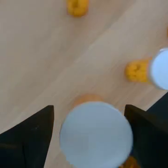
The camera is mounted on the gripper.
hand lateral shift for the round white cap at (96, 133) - 0.3 centimeters right.
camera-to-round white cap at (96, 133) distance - 9.1 centimeters.
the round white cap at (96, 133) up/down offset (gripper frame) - 0.4 centimeters down.
